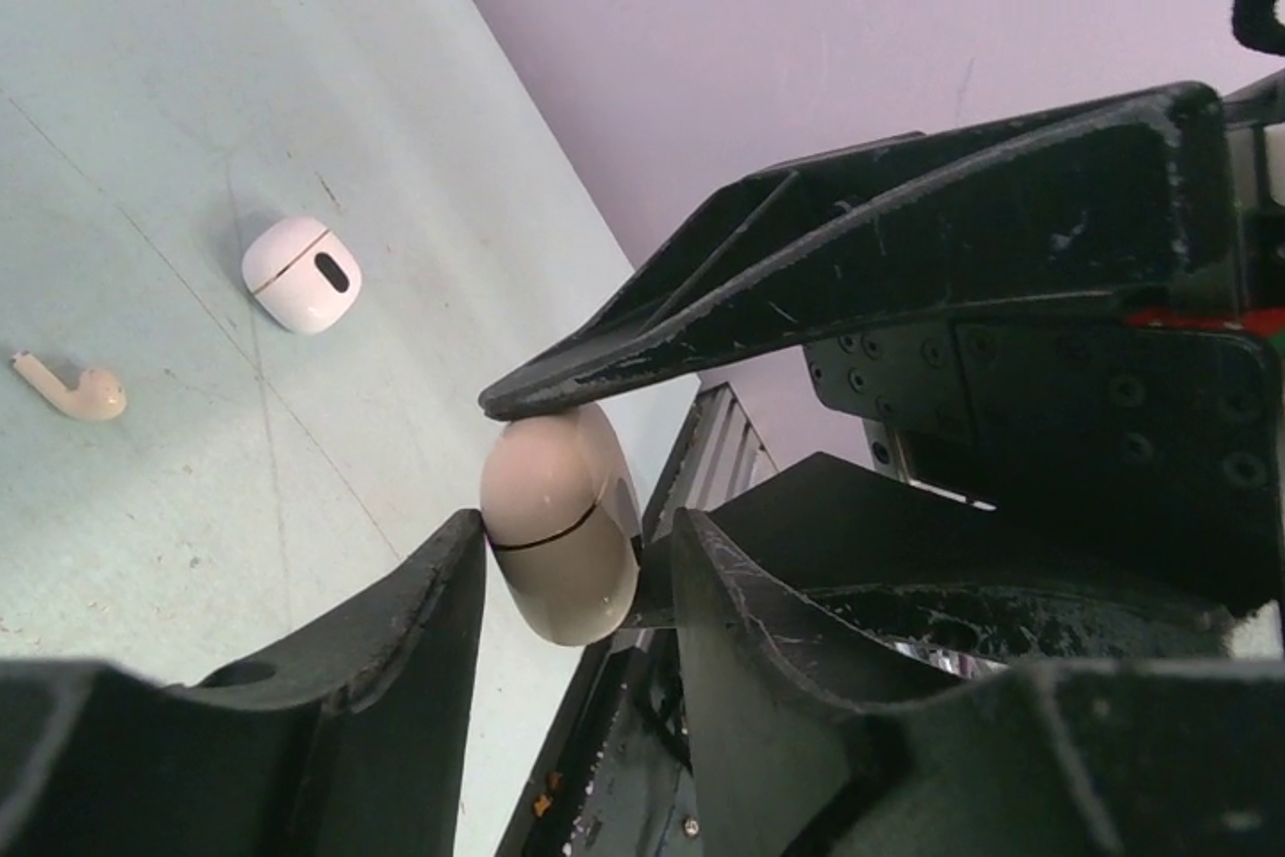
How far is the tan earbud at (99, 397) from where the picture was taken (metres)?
0.238
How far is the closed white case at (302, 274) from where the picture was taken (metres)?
0.313
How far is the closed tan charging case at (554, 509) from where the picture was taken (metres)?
0.137
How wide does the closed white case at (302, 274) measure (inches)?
1.7
